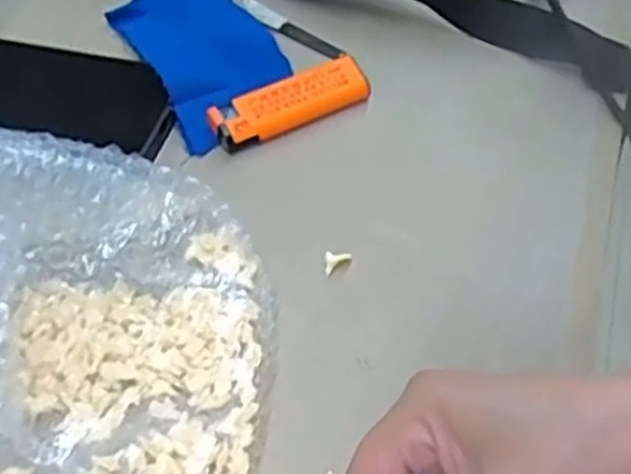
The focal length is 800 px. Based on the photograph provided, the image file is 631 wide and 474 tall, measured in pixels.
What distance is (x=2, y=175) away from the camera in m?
0.295

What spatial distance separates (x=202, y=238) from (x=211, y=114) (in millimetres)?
73

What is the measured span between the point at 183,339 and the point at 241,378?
29mm

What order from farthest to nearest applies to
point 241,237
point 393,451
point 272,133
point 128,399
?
point 272,133 > point 241,237 > point 128,399 > point 393,451

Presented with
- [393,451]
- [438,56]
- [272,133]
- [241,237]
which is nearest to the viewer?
[393,451]

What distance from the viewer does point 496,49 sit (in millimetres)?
436

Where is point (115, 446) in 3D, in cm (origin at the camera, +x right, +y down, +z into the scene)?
(-7.5, 7.8, 30.1)

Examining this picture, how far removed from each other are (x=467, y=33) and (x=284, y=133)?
12.4 cm

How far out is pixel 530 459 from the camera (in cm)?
22.2

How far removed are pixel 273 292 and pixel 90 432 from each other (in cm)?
8.9

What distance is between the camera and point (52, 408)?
12.32 inches

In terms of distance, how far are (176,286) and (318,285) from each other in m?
0.059

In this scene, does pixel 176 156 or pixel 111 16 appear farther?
pixel 111 16

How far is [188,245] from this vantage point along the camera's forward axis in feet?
1.151

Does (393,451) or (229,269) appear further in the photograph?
(229,269)

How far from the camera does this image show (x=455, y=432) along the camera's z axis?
23.7cm

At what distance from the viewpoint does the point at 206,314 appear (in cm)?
33.0

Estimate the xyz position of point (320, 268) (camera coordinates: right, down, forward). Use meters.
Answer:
(0.002, 0.014, 0.346)

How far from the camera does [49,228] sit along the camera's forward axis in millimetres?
302

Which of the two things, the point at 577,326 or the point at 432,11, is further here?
the point at 432,11

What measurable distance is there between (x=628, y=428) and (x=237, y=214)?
19.5 centimetres

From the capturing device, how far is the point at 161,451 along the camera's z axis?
0.298 meters

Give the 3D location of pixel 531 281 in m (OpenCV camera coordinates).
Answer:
(0.094, 0.019, 0.343)
